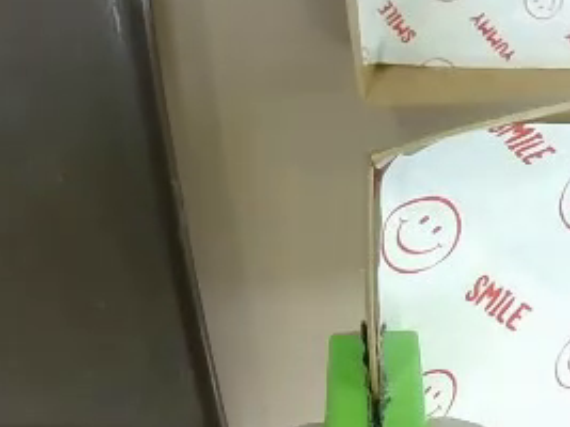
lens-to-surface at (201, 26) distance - 338 mm
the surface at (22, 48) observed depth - 343 mm
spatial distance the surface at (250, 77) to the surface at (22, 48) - 109 mm
